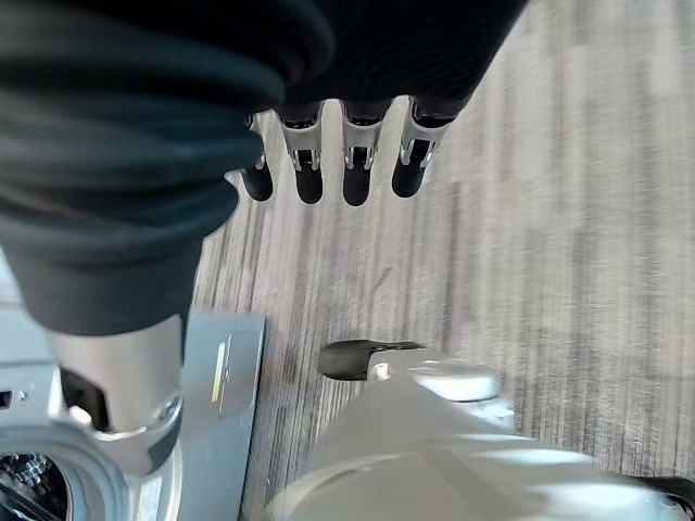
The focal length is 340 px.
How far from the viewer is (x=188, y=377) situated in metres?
0.50

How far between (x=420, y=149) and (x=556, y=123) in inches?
23.02

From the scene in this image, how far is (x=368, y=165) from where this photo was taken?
169 mm

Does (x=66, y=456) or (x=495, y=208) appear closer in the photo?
(x=66, y=456)

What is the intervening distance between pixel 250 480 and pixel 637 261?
78.3cm

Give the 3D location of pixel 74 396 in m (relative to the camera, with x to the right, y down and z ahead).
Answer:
(-0.051, 0.024, 0.068)

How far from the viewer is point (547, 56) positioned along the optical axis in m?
0.59

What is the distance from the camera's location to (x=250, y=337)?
0.63 m

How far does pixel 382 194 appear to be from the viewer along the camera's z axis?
2.148ft

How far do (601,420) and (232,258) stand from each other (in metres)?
0.72

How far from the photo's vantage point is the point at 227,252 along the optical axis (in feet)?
2.52

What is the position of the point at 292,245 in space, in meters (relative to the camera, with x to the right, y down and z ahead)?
(-0.080, -0.064, 0.709)

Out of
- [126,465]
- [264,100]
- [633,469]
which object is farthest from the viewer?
[633,469]

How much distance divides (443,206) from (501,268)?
145 mm

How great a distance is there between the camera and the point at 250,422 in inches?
25.21

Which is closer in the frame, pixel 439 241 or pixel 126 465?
pixel 126 465

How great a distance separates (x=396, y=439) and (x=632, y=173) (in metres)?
0.61

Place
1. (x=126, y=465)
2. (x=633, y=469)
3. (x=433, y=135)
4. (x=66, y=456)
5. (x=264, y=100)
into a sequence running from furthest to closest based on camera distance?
(x=633, y=469) → (x=66, y=456) → (x=433, y=135) → (x=126, y=465) → (x=264, y=100)

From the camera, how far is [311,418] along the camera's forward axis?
0.66 m

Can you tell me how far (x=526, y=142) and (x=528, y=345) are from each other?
0.34 metres

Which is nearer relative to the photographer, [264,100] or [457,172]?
[264,100]

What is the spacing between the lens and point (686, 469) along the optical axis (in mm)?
478

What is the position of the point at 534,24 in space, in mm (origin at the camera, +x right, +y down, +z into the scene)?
(358, -445, 606)
